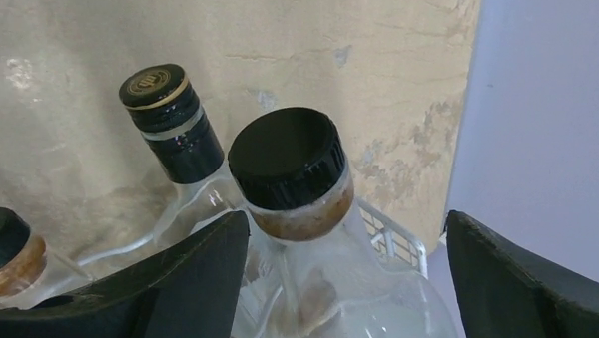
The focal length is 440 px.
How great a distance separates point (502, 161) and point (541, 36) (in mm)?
152

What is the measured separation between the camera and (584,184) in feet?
1.368

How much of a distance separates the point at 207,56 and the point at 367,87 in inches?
5.73

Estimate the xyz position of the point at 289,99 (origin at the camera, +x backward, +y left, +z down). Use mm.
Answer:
(-306, 6, -49)

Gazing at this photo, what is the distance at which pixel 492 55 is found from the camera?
0.436 m

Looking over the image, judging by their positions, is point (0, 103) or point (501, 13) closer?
point (0, 103)

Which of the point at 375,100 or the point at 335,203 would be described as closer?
the point at 335,203

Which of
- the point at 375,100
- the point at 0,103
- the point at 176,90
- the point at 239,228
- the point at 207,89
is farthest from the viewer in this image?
the point at 375,100

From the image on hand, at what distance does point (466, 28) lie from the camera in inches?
15.81

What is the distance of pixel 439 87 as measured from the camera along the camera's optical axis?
1.370 feet

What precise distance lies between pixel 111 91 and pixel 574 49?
1.251ft

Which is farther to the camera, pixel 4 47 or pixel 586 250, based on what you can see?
pixel 586 250

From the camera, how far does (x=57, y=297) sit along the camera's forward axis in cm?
7.8

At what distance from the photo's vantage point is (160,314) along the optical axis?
0.083 metres

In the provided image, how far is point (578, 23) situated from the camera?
35.8 cm

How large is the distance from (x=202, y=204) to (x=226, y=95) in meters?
0.079

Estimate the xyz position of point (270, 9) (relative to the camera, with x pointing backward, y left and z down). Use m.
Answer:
(-0.264, 0.017, -0.096)

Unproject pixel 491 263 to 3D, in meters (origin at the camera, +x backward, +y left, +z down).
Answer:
(-0.098, -0.045, 0.022)

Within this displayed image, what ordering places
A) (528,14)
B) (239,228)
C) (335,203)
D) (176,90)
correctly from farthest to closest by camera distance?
(528,14), (176,90), (239,228), (335,203)

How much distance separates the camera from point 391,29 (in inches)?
13.29

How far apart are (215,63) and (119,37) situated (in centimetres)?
5.4

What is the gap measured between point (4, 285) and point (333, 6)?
9.26 inches

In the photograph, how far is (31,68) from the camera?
0.677ft
